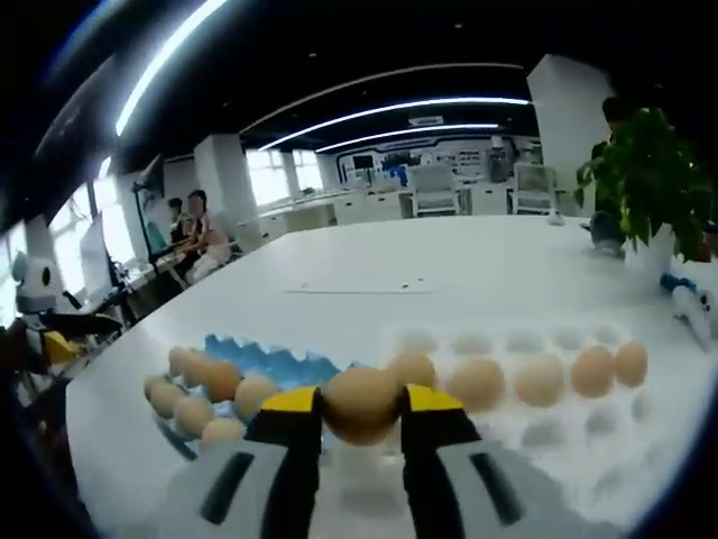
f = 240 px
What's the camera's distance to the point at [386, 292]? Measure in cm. Depth: 38.3cm.
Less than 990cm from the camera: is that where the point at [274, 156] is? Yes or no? Yes.
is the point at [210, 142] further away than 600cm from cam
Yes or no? No.
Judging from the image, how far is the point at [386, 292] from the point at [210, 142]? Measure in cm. Roughly 450.2cm.
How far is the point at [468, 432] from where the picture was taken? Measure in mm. 60mm or so.
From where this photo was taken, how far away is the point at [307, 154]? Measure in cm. Close to 600.5cm.
